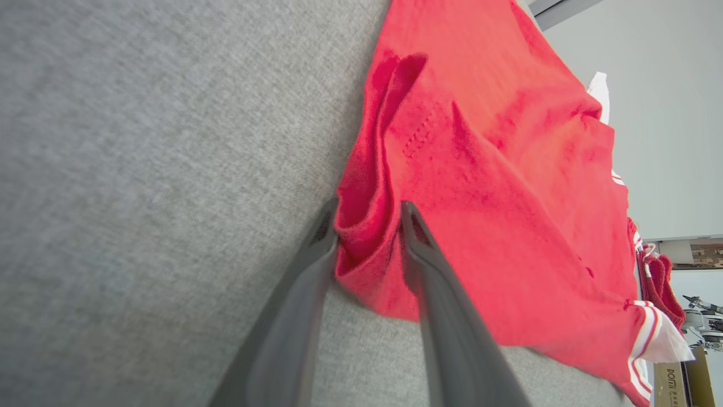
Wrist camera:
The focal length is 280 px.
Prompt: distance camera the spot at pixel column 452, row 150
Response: Around 12.0 cm

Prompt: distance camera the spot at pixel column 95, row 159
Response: Around 6.2 cm

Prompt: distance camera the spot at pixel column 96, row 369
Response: Around 6.1 cm

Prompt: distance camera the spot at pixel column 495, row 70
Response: Around 16.9 cm

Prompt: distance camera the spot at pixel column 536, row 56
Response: Around 21.6 cm

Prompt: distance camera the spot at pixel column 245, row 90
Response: Around 8.2 cm

